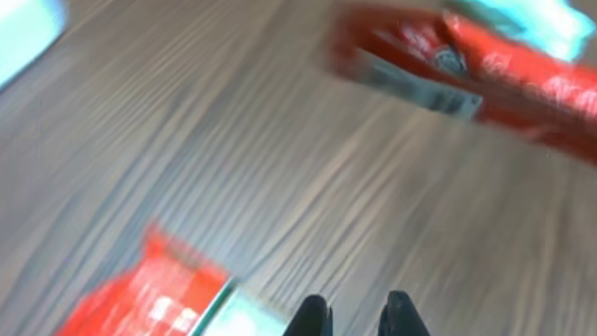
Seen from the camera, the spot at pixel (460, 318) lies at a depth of 33.4 centimetres.
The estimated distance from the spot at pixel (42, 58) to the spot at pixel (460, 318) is 34.6 centimetres.
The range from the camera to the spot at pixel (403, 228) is 35.7 centimetres.
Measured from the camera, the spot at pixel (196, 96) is 38.3 centimetres away.
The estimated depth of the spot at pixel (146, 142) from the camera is 36.2 centimetres.
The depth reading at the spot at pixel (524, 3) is 43.8 centimetres.
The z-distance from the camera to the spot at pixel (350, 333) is 32.2 centimetres.
